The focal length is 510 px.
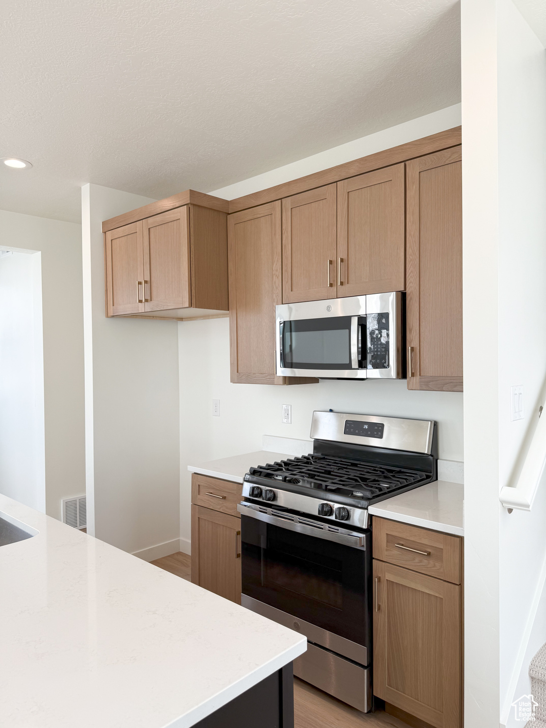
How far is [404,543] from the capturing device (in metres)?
1.92

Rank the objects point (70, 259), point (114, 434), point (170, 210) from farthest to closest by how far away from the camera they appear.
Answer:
point (70, 259), point (114, 434), point (170, 210)

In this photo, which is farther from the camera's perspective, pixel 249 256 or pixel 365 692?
pixel 249 256

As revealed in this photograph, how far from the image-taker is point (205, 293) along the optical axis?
290 cm

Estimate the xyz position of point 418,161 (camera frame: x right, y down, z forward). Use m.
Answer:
(0.61, -0.85, 2.12)

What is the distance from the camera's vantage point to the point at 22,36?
5.97 ft

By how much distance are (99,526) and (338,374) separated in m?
2.02

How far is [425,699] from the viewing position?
186 cm

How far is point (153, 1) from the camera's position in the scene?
165 centimetres

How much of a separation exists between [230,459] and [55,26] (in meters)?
2.20

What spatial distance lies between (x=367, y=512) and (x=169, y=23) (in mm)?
1928

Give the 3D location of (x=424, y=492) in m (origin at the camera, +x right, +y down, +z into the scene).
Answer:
(0.66, 0.56, 2.21)

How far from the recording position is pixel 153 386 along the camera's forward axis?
3754mm

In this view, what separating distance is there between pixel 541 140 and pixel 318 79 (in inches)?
37.0

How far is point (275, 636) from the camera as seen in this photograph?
1.03 m

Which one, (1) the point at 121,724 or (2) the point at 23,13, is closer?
(1) the point at 121,724

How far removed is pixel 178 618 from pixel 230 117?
87.7 inches

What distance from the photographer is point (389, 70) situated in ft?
6.81

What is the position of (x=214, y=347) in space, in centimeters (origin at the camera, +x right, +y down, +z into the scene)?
(-42, -12, 363)

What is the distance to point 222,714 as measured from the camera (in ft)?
2.97

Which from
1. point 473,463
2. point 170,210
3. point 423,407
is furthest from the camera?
point 170,210

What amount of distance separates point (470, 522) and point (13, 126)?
107 inches

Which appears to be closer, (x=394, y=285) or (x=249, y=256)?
(x=394, y=285)
